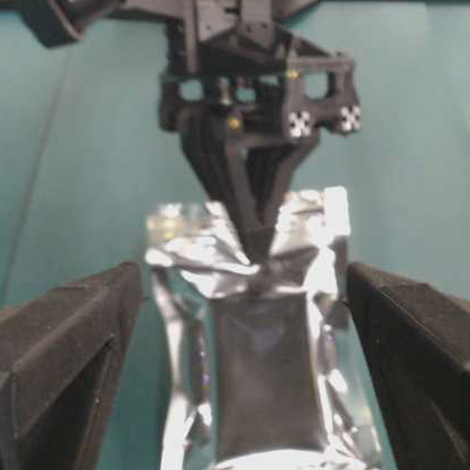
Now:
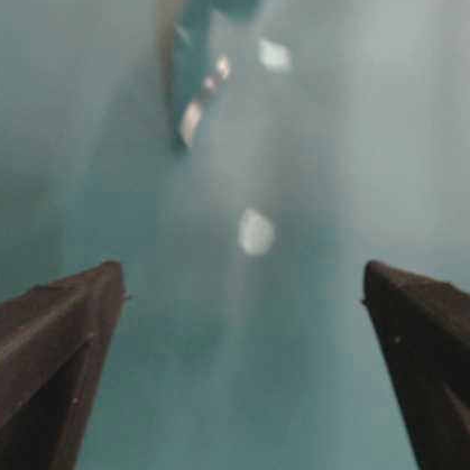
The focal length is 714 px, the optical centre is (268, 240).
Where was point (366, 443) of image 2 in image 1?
out of view
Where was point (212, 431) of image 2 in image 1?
out of view
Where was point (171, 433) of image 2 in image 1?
out of view
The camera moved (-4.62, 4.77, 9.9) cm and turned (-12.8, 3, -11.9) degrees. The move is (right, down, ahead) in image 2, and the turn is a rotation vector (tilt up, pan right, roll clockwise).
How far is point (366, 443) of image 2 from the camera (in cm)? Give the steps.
Match in image 1: out of view, so can't triangulate
Depth by eye ≈ 24.7 cm
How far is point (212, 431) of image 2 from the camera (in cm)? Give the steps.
Match in image 1: out of view, so can't triangulate
Depth by eye ≈ 24.0 cm
